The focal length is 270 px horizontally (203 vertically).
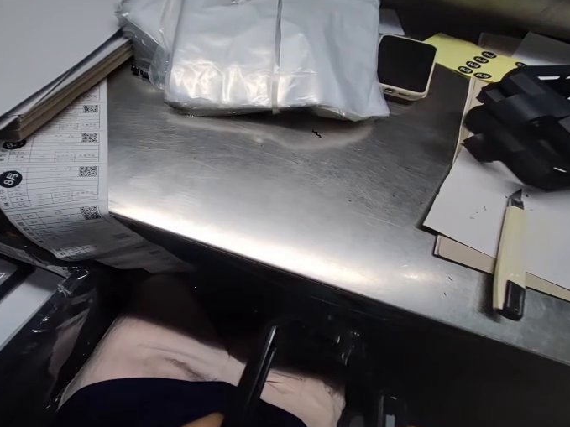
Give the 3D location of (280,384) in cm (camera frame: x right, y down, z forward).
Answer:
(-0.4, 33.0, 36.8)

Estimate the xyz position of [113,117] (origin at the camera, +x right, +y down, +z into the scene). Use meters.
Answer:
(-0.165, -0.127, 0.238)

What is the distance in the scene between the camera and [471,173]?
0.313 m

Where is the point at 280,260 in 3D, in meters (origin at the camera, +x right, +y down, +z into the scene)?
(-0.004, 0.047, 0.204)

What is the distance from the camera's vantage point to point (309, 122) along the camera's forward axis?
310 millimetres

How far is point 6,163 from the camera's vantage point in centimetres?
17.0

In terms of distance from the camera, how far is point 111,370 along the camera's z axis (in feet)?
0.939

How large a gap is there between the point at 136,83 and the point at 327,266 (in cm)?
31.3

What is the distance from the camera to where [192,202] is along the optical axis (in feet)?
0.686

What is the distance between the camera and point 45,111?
192 millimetres

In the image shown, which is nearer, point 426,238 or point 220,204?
point 220,204

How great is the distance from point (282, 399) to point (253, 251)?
0.337 metres

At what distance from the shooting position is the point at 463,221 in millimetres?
274

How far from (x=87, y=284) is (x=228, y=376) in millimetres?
260

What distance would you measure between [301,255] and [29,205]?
22.4cm

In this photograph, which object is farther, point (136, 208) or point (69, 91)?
point (69, 91)

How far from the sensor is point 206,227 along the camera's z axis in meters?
0.200

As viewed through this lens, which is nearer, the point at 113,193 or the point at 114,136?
the point at 113,193

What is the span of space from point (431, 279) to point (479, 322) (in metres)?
0.048

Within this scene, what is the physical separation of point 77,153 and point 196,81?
0.144 metres

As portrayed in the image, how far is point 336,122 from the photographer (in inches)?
12.67
